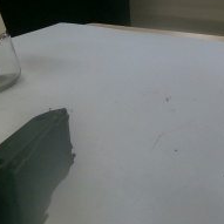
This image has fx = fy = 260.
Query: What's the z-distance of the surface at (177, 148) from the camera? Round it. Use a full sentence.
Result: Measured from the camera, the surface at (177, 148) is 21cm away.
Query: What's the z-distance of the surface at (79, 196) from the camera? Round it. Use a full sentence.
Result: Measured from the camera, the surface at (79, 196) is 19cm away.
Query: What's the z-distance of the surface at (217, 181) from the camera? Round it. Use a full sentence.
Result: Measured from the camera, the surface at (217, 181) is 18cm away.
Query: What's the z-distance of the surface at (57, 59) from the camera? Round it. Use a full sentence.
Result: Measured from the camera, the surface at (57, 59) is 45cm away.
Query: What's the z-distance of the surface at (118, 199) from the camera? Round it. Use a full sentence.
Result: Measured from the camera, the surface at (118, 199) is 18cm away.
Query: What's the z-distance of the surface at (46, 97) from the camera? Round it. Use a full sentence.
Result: Measured from the camera, the surface at (46, 97) is 33cm away.
